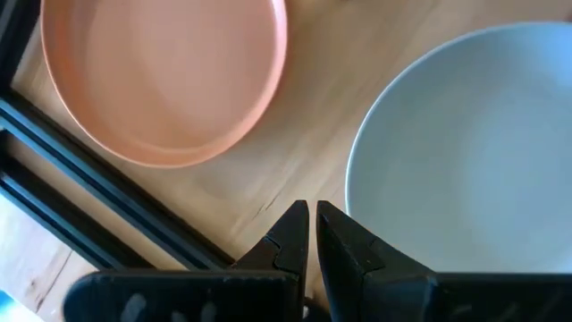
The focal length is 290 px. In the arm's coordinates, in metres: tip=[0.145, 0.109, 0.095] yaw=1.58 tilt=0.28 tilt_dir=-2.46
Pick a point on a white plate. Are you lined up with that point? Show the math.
White plate: pixel (459, 180)
Spot straight below the gripper: (328, 170)
Gap right in the picture ≈ 0.091 m
Gap up in the picture ≈ -0.006 m
Picture right, in the arm's axes = (cos(yaw), sin(yaw)) = (cos(1.58), sin(1.58)) = (-0.009, 1.000)
Picture up, in the arm's axes = (-sin(yaw), cos(yaw)) = (-1.000, -0.009)
Move = gap right · picture right + gap up · picture up = 0.091 · (-0.009, 1.000) + (-0.006) · (-1.000, -0.009) = (0.005, 0.091) m
Target = tip + move = (0.145, 0.109) + (0.005, 0.091) = (0.150, 0.200) m
Distance to move = √(0.005² + 0.091²) = 0.091 m
Lined up (within 0.02 m)? 0.091 ≥ 0.02, so no
